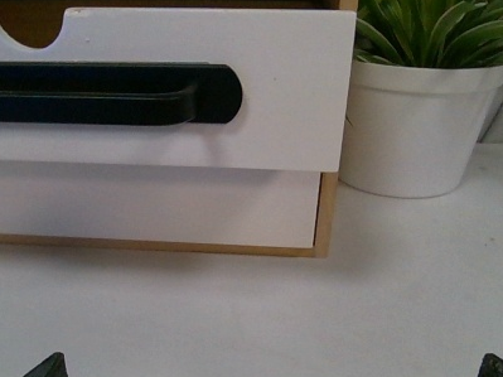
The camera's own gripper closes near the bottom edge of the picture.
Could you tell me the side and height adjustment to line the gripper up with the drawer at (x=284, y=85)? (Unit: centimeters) 2.3 centimetres right and 1.7 centimetres up
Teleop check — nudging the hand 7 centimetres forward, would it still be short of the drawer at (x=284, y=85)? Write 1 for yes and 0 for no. 1
